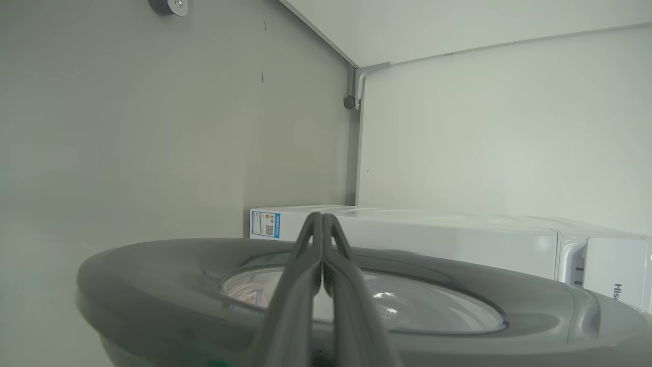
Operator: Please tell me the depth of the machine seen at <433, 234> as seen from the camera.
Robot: 0.435 m
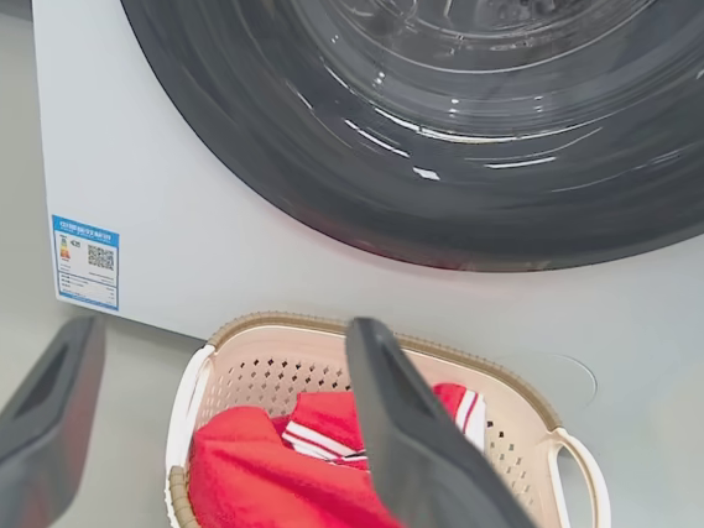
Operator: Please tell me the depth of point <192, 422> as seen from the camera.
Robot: 0.405 m
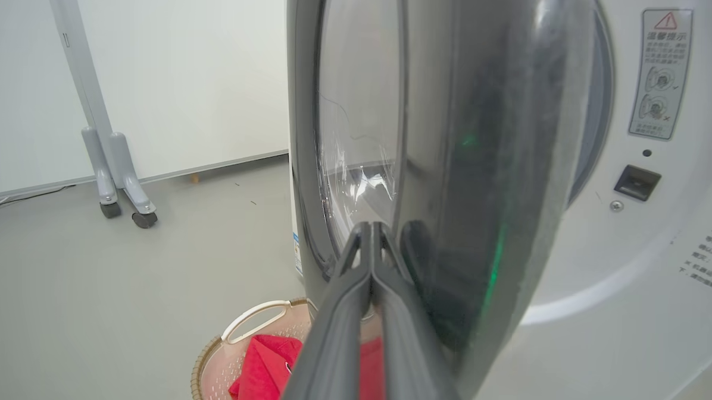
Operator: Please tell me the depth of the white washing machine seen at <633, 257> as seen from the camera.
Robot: 0.205 m
